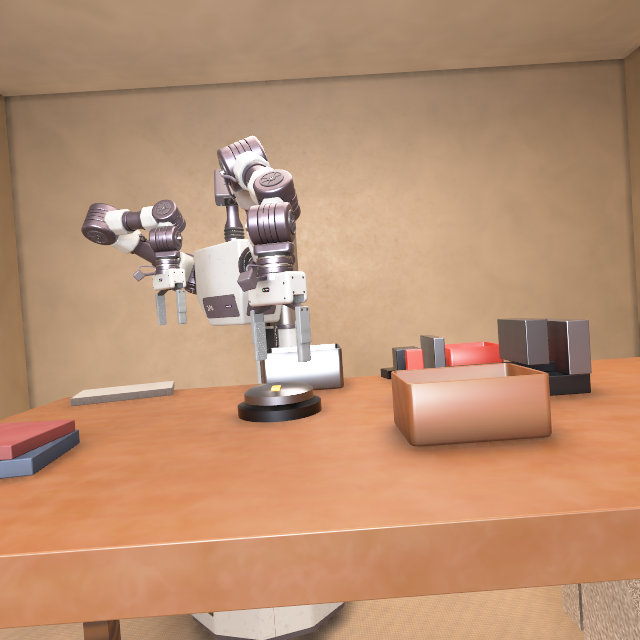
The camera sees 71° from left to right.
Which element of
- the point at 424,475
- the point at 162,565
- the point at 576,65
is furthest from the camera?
the point at 576,65

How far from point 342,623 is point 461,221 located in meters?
2.75

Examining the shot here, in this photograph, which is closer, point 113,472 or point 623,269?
point 113,472

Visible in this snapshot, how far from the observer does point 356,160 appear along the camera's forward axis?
3.31 meters

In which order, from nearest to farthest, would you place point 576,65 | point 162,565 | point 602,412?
1. point 162,565
2. point 602,412
3. point 576,65

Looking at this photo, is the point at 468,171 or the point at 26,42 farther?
the point at 468,171

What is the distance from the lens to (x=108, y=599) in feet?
1.18

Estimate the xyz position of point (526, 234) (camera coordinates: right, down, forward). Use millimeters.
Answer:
(1540, -638, 3340)

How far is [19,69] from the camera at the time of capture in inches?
114.91

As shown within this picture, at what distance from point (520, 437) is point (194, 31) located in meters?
2.97

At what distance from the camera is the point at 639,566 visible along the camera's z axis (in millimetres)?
365

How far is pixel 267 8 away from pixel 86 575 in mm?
2893

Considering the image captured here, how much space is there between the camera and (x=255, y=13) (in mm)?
2534

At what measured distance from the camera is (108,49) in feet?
9.09

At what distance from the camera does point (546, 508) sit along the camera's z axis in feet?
1.22

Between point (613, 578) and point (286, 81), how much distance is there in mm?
3556

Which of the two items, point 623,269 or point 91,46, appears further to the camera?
point 623,269

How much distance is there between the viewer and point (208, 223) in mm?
3301

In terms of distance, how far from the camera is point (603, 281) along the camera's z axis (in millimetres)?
3356

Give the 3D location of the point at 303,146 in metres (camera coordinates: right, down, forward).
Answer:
(-0.122, -1.279, 3.302)

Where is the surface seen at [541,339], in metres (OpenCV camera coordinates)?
(0.388, 0.034, 0.784)

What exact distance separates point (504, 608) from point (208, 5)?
10.009 feet

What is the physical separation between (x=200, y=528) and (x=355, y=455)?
0.710 feet
